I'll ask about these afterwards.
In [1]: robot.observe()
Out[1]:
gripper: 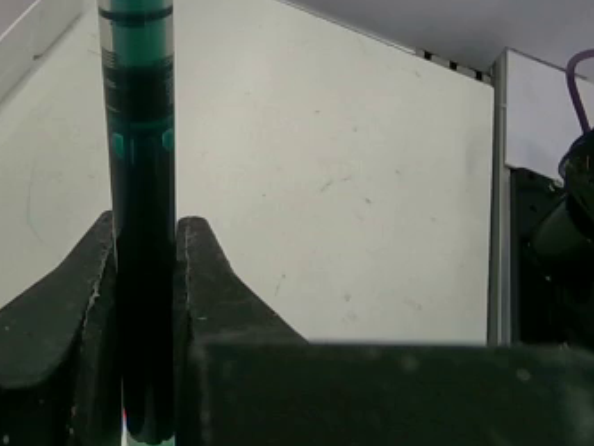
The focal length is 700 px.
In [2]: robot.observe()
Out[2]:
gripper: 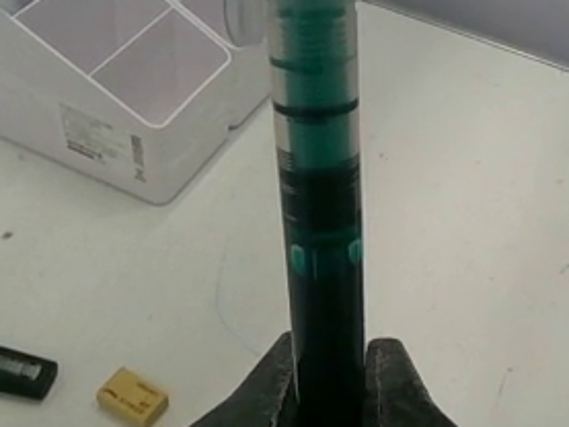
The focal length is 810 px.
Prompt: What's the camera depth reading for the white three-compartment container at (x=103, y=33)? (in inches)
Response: 23.0 inches

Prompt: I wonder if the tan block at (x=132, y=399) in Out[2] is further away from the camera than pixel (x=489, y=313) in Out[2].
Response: nope

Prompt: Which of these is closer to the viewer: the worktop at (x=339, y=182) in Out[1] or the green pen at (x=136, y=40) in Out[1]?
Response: the green pen

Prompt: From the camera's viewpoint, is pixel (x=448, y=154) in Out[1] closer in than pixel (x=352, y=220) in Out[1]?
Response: nope

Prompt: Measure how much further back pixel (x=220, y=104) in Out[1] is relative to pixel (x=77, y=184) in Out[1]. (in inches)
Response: 4.1 inches

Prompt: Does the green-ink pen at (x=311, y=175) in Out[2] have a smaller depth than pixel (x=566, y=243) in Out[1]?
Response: yep

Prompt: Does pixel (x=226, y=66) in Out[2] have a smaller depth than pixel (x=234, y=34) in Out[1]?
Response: yep

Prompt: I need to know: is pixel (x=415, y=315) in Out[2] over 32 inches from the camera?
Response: nope

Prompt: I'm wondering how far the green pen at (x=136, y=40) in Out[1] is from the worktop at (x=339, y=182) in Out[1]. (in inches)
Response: 20.1 inches

